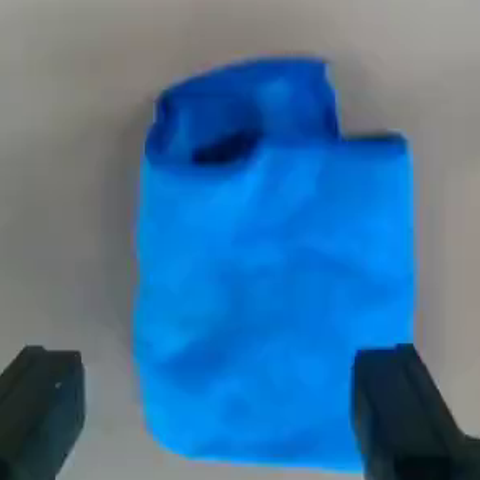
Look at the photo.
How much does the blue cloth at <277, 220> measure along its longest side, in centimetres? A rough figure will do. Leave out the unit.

17

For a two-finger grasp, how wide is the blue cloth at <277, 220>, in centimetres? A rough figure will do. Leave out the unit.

10

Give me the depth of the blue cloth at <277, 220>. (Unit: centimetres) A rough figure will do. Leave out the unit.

23

